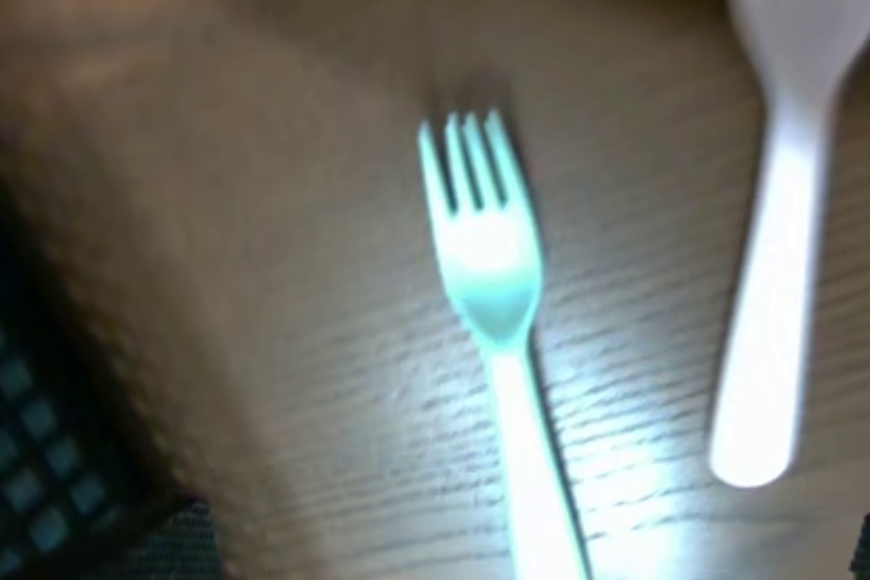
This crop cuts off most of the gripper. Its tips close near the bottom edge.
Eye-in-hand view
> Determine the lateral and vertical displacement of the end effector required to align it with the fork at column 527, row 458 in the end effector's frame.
It's 0.1 centimeters to the left and 5.0 centimeters down.
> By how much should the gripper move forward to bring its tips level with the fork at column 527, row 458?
8.7 centimeters along the approach axis.
